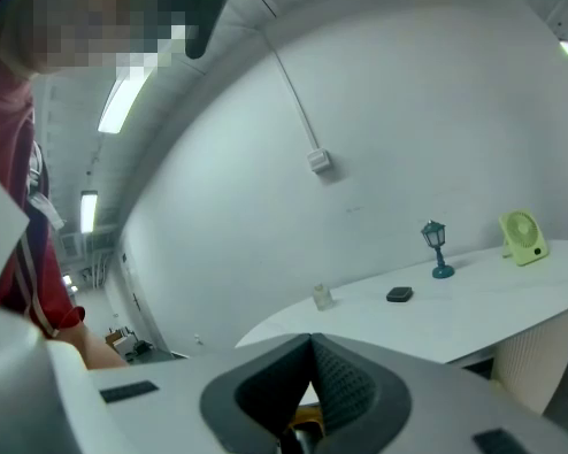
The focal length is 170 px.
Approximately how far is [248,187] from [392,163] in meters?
0.770

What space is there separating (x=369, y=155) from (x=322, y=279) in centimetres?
64.3

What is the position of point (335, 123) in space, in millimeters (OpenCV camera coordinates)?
(232, -506, 761)

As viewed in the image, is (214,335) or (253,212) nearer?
(253,212)

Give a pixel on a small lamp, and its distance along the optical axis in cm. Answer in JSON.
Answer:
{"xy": [436, 248], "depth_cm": 44.4}

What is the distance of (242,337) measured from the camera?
3.976 ft

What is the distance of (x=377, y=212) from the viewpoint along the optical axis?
0.699 metres

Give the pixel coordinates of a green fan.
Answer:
(523, 237)

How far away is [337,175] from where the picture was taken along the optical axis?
0.776 m

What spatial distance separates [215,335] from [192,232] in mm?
944

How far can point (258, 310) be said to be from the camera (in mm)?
1087

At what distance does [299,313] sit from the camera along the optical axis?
64.2 centimetres

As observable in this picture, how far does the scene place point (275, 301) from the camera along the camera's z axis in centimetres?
100.7

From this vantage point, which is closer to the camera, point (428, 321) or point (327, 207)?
point (428, 321)

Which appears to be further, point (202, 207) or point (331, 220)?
point (202, 207)

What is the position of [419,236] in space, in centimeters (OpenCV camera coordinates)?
(57.8, 2.7, 61.4)

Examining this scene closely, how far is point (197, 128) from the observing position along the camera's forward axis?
1270mm

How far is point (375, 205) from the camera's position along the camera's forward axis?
0.702 meters

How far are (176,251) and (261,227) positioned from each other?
41.78 inches
